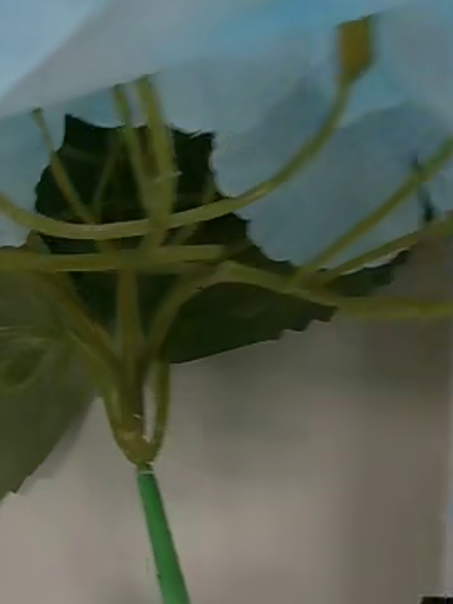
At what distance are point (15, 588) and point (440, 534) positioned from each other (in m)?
0.096

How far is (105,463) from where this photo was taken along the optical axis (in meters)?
0.145

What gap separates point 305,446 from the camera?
14.6cm

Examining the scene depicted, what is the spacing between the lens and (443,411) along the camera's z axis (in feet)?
0.480

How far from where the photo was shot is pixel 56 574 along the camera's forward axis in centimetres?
15.0

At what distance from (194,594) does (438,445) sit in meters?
0.063

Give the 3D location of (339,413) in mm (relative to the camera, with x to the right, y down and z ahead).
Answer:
(24, 24, 146)

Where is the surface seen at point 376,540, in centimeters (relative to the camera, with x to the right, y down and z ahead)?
(3.2, 5.2, 14.8)

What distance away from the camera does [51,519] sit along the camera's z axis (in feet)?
0.484

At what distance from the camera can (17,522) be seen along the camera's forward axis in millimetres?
147

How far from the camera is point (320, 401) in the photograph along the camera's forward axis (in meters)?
0.146

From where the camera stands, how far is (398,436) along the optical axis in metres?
0.146

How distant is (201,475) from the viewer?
0.481 feet

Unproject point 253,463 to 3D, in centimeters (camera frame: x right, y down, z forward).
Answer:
(0.6, 3.5, 14.7)
